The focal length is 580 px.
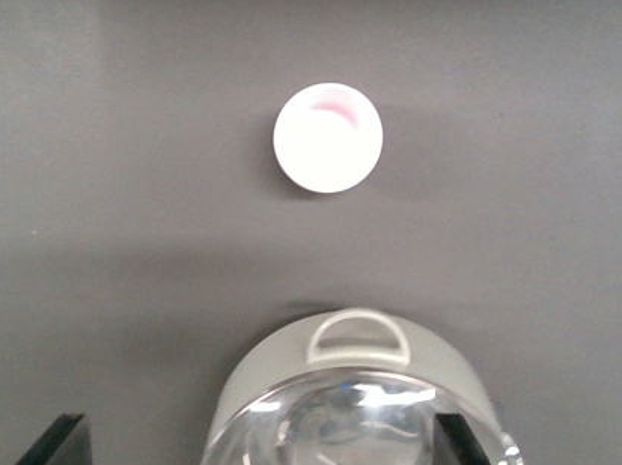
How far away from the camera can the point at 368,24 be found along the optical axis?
47.8 centimetres

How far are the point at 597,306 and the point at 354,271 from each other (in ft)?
0.710

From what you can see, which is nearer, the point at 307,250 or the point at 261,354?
the point at 261,354

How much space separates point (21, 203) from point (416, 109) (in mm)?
357

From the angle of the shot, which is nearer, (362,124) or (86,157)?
(362,124)

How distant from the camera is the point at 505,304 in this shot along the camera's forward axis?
524mm

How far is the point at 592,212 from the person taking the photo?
506 mm

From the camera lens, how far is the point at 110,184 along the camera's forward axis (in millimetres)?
508

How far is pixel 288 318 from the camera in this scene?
0.530 metres

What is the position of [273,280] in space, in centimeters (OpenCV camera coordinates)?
(-3.4, 4.3, 52.3)

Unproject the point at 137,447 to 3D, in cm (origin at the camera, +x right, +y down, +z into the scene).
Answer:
(-16.9, 21.0, 56.0)

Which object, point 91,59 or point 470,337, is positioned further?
point 470,337

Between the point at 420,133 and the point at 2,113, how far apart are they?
1.191 feet

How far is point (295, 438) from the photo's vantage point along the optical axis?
52.1 centimetres

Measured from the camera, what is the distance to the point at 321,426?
20.64 inches

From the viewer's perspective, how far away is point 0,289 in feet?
1.737

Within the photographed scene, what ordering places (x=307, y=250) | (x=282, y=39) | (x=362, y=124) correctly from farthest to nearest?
(x=307, y=250)
(x=282, y=39)
(x=362, y=124)

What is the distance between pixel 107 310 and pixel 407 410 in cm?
28.5

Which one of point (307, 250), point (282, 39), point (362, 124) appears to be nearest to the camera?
point (362, 124)

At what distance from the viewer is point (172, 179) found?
50.6 cm

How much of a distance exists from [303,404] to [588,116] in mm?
343

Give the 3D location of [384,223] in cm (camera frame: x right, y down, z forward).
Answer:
(6.4, -0.8, 51.1)

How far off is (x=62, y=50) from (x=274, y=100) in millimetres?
186
